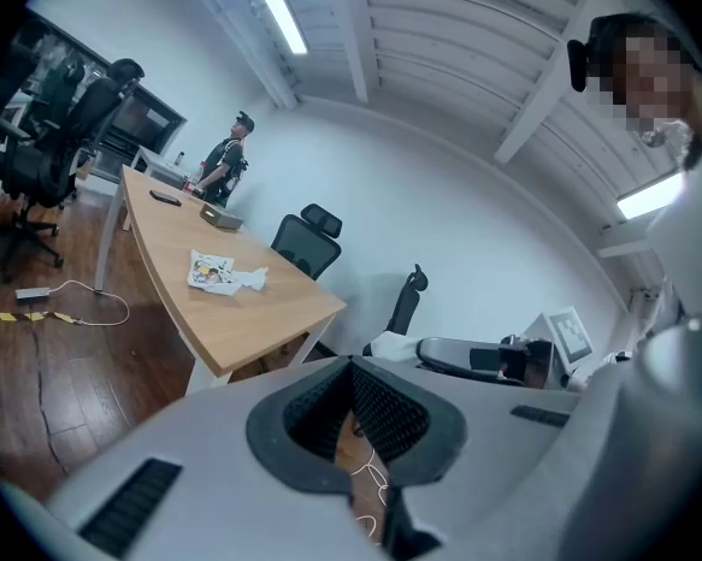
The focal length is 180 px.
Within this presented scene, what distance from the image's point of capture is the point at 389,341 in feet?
0.61

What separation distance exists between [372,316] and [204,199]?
1.94 meters

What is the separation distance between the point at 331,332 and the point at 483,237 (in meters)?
1.79

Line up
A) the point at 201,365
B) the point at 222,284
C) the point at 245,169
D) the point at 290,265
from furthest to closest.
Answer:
1. the point at 245,169
2. the point at 290,265
3. the point at 222,284
4. the point at 201,365

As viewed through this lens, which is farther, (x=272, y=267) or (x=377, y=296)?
(x=377, y=296)

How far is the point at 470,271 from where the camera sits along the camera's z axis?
158.5 centimetres

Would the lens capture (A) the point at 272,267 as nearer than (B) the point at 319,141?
Yes

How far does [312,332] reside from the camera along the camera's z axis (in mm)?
956

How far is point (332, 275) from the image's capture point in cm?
181.5

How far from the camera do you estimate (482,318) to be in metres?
1.55

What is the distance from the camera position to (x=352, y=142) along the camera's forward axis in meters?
1.82

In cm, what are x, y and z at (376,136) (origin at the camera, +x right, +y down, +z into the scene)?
(30.8, -168.6, 176.8)

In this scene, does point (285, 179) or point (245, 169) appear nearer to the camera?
point (245, 169)

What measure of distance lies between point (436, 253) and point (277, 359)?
5.545 ft

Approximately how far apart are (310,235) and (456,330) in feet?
5.25

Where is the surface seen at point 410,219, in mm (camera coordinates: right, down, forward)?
(587, -598, 1697)

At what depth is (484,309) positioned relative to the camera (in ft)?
5.08

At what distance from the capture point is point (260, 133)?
6.875ft

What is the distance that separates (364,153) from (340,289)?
1555mm

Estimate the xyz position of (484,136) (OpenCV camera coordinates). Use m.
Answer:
(1.510, -1.577, 1.412)

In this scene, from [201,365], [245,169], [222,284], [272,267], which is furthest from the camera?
[245,169]

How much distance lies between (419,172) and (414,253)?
0.88 m

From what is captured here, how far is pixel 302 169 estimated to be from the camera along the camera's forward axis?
6.338ft
